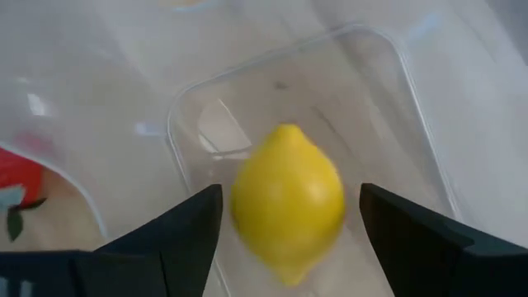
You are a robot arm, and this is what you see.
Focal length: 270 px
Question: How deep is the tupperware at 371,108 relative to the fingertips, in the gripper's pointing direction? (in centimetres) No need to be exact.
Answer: Around 3 cm to go.

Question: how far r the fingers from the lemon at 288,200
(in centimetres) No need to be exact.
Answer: That's about 1 cm.

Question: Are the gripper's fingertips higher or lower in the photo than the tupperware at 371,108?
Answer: In the photo, the gripper's fingertips appear lower than the tupperware at 371,108.

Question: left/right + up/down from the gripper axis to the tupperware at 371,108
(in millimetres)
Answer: The gripper should go 40 mm to the right and 29 mm up.

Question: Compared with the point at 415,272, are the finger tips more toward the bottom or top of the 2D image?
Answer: The finger tips are closer to the top edge than the point at 415,272.

